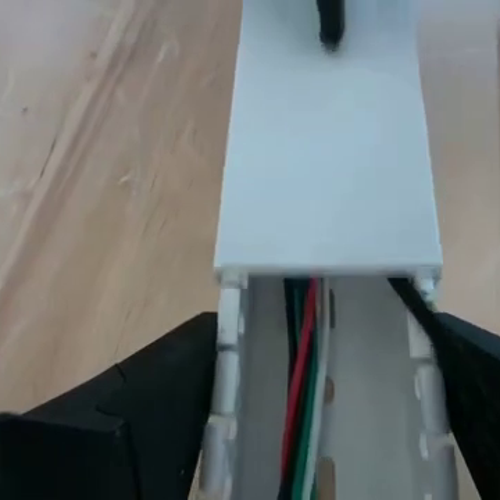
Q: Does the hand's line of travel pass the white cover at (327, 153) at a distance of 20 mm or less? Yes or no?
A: no
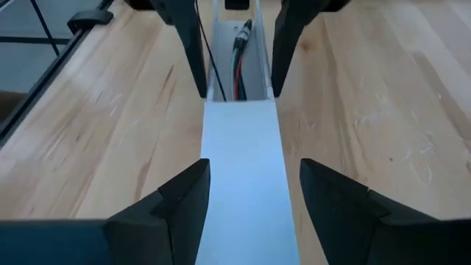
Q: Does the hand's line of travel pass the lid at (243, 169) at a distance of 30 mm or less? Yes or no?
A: yes
